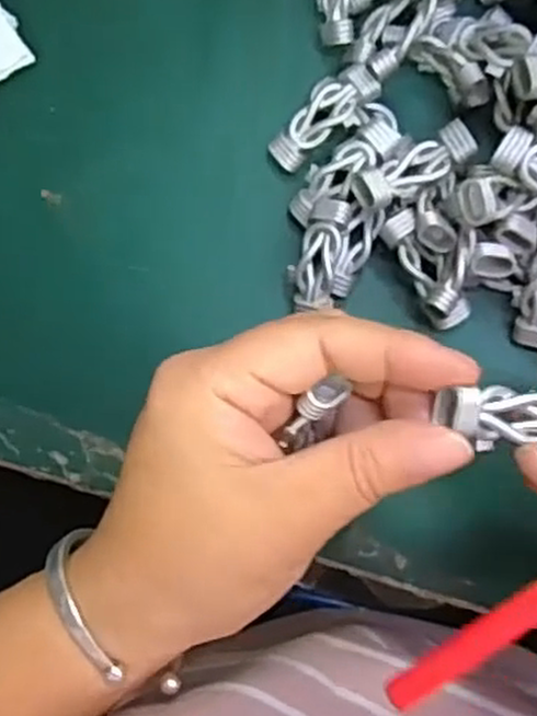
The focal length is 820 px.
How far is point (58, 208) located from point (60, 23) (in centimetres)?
7.6

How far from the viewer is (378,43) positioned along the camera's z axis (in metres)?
0.317

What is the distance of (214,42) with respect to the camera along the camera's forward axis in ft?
1.083

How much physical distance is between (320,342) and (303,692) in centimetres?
13.4

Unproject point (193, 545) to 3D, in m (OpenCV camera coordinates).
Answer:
(-0.020, 0.049, 0.209)

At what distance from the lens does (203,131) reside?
327 millimetres

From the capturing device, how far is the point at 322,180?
31.1 centimetres

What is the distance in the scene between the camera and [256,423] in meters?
0.220

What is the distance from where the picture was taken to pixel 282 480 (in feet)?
0.696

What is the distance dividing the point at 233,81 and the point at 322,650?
22.3 centimetres

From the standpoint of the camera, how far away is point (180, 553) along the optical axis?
20.9cm

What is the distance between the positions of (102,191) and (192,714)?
198mm

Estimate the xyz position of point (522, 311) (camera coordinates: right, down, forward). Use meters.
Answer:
(0.091, -0.016, 0.308)

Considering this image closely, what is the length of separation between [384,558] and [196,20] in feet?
0.734

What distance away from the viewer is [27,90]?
0.326 metres

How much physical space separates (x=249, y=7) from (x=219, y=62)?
0.082 ft

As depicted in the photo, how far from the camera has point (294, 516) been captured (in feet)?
0.697

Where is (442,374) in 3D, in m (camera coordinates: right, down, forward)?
(0.044, 0.005, 0.217)
